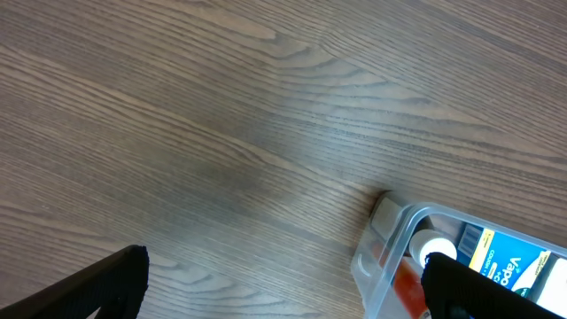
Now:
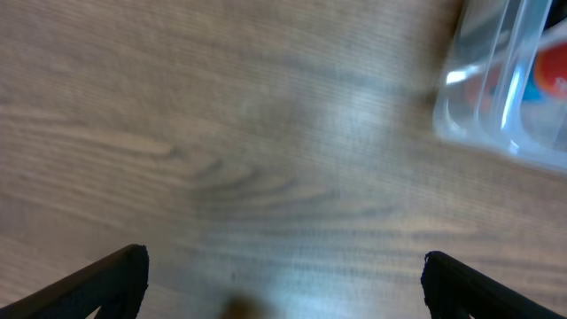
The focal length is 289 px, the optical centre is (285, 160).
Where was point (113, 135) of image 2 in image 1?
hidden
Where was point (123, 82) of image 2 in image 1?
[144, 216]
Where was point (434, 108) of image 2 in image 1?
[353, 257]
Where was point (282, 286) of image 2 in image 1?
out of view
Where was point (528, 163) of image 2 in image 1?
hidden
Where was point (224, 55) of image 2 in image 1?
[220, 207]
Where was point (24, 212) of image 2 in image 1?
hidden
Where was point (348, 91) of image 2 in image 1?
[300, 240]
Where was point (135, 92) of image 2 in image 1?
[153, 223]
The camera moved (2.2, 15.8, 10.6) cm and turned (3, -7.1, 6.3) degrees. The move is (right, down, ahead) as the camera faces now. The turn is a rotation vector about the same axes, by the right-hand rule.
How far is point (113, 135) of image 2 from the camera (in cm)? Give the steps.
In image 1: hidden, so can't triangulate
Estimated depth ≈ 23.6 cm
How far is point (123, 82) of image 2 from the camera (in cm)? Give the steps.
In image 1: (144, 216)
Lens distortion: small
With the camera's turn undone = (144, 216) rotated by (-3, 7.1, -6.3) degrees = (192, 241)
Disparity in y = 241 - 82 = 159 px
Pixels from centre = 241 - 160 = 81 px
Depth = (focal length * move down - pixels from centre * move ahead) / disparity = (289 * 15.8 - 81 * 10.6) / 159 = (4566.2 - 858.6) / 159 = 3707.6 / 159 = 23.3 cm
